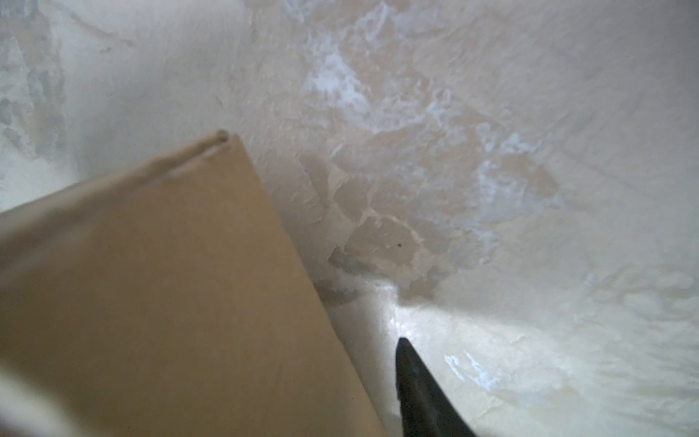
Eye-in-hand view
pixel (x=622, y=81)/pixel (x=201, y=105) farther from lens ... Pixel (x=201, y=105)
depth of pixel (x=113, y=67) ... 115 millimetres
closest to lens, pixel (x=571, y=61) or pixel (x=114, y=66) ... Pixel (x=571, y=61)
